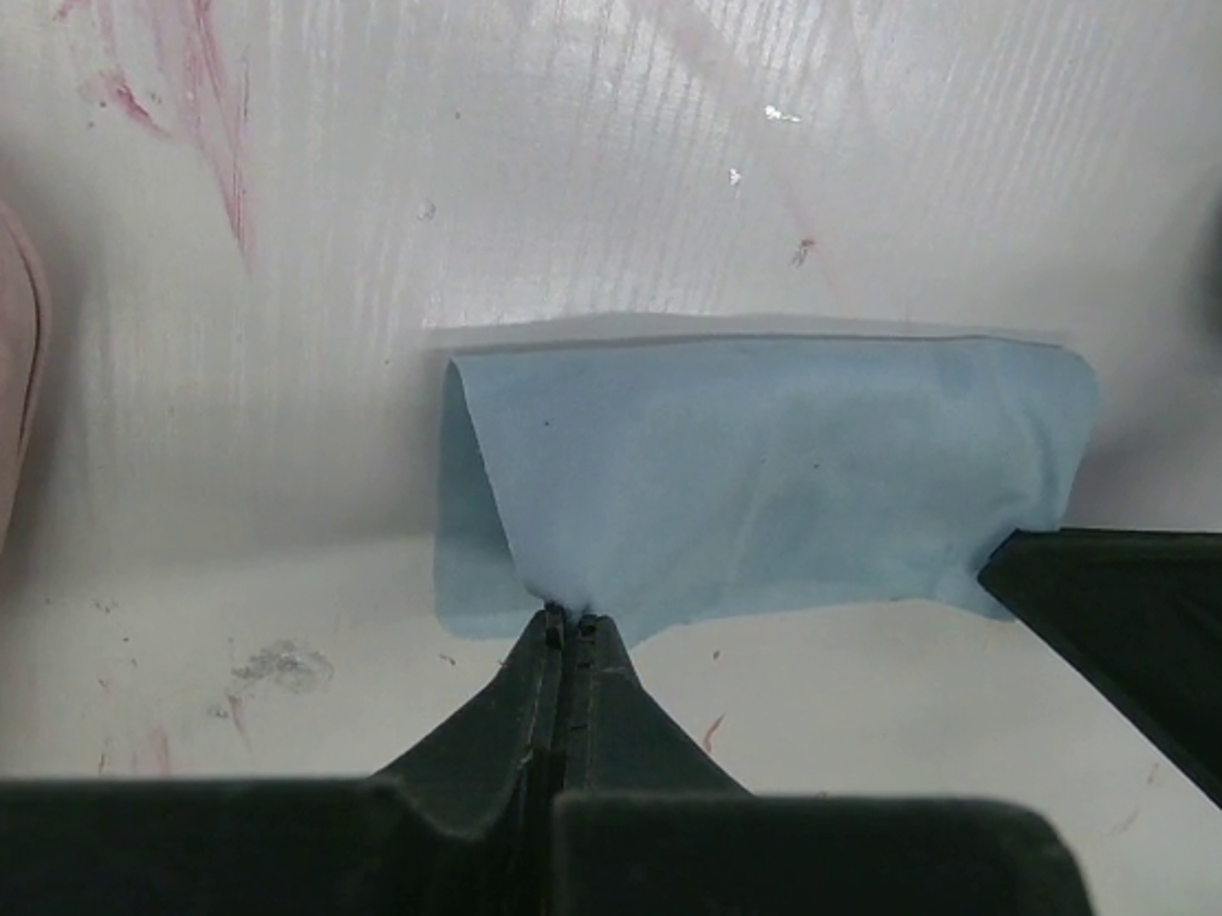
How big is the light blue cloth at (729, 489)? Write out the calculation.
Actual size ≈ 13.5 cm
Opposite edges: (438, 499), (1072, 478)
Size in pixels = sqrt((1072 - 438)^2 + (499 - 478)^2) = 634 px
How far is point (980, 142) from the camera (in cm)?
16.4
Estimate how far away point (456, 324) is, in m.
0.149
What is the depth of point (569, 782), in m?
0.078
